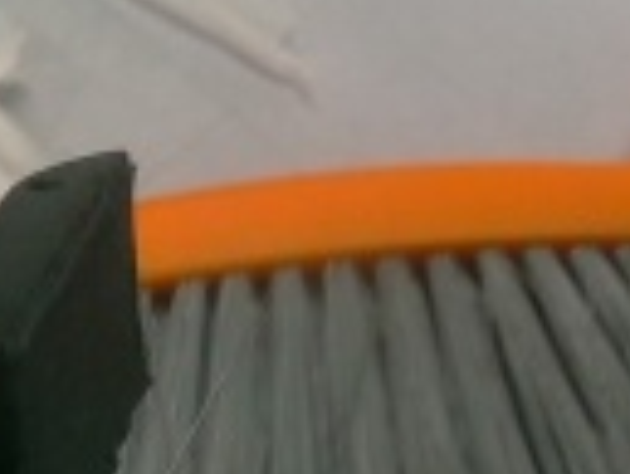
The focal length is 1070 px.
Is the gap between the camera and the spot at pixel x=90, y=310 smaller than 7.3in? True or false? true
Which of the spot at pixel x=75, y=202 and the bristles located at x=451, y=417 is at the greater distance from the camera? the bristles located at x=451, y=417
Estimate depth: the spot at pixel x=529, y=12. 21.3cm
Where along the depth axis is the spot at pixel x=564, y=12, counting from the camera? 21.4cm
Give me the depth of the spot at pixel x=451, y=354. 16.2cm
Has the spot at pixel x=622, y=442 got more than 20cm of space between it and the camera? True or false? false
